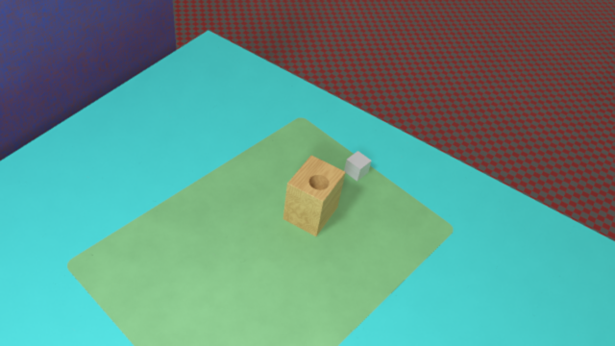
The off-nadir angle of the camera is 43°.
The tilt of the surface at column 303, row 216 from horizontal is 90°.
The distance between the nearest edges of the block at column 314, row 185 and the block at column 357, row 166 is 6.3 centimeters.
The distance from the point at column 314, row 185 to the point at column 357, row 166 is 10.2 centimeters.
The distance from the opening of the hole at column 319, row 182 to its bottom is 2.2 centimeters.
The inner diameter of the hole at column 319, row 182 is 2.7 centimeters.
